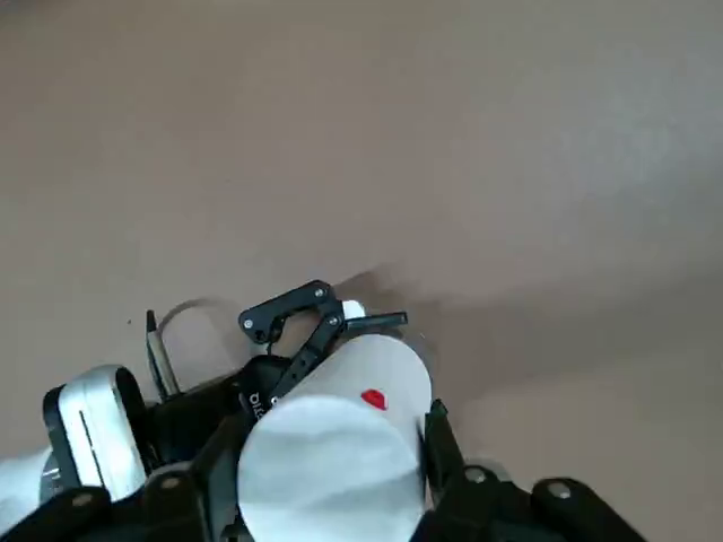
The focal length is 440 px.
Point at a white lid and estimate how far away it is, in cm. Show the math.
Position in the image: (339, 436)
Endpoints: (238, 468), (418, 468)
Apparent size = 418 − 238 = 180 px
Real size ≈ 5.2 cm
Distance = focal length × real size / apparent size = 440 × 5.2 / 180 = 12.7 cm
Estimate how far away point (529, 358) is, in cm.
29.4
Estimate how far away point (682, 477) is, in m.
0.277
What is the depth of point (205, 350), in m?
0.338
